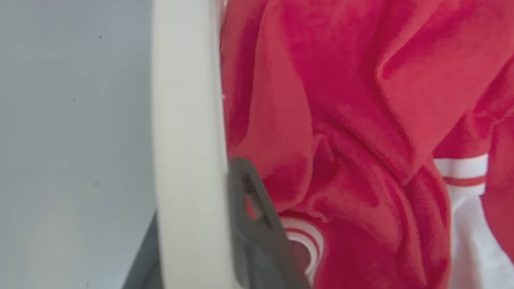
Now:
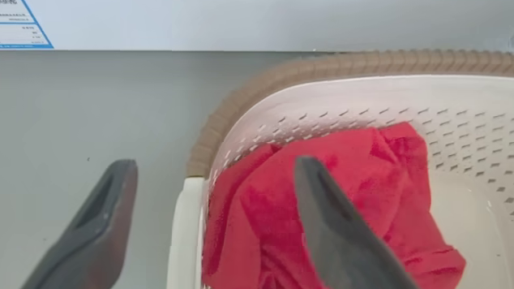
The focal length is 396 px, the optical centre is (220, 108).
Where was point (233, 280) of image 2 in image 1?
[273, 149]
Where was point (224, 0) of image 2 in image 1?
out of view
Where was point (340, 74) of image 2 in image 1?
out of view
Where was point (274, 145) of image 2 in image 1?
out of view
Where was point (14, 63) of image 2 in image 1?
out of view
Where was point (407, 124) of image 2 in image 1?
out of view
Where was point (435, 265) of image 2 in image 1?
out of view
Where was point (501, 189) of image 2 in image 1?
out of view
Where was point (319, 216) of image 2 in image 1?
on the gripper
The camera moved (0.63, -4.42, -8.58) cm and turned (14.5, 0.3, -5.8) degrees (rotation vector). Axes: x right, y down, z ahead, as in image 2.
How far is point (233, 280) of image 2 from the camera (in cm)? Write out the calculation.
In image 1: (273, 149)
Lens distortion: small
Without the rotation = (273, 149) rotated by (-14.5, -0.3, 5.8) degrees = (264, 261)
Shift in x = 264 − 233 = 31 px
Pixels from centre = 264 − 220 = 44 px
Depth = (focal length × move right − pixels from centre × move ahead) / shift = (396 × 0.63 − 44 × (-8.58)) / 31 = (249.48 − (-377.52)) / 31 = 627 / 31 = 20.2 cm
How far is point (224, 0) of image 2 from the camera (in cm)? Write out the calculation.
In image 1: out of view, so can't triangulate
Depth by eye ≈ 25.5 cm
